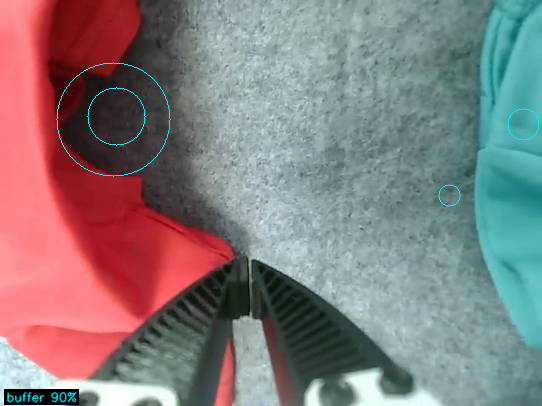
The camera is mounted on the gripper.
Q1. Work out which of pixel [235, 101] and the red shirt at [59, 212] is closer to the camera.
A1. the red shirt at [59, 212]

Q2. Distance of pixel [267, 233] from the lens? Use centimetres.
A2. 16.9 cm

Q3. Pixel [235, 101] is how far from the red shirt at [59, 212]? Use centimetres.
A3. 8.2 cm

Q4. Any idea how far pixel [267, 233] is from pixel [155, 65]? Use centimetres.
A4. 8.8 cm

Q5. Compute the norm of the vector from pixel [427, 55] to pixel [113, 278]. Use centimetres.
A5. 14.0 cm

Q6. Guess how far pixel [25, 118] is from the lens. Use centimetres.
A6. 10.9 cm

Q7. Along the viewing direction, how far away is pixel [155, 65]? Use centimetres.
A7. 16.7 cm

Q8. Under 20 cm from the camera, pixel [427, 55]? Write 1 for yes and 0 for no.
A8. 1

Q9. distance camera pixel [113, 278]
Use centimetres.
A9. 13.1 cm

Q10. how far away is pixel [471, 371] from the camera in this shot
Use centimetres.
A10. 15.8 cm

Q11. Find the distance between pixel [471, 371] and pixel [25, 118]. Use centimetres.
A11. 18.5 cm

